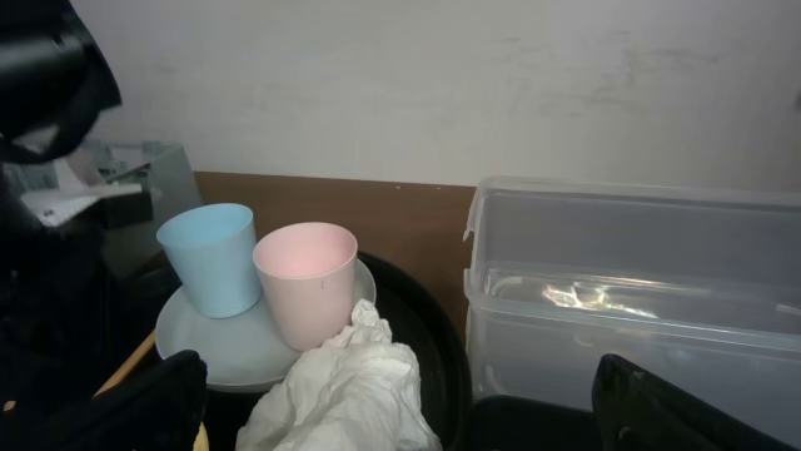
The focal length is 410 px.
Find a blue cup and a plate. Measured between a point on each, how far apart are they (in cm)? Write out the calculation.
Blue cup: pixel (218, 293), depth ≈ 34.5 cm
Plate: pixel (238, 342), depth ≈ 34.1 cm
Gap in the image plane ≈ 4.5 cm
Depth gap = 34.5 - 34.1 = 0.4 cm
Total distance = √(gap in the image plane² + depth gap²) = √(4.5² + 0.4²) = 4.5 cm
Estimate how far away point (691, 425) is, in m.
0.064
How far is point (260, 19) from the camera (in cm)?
57.2
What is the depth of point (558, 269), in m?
0.395
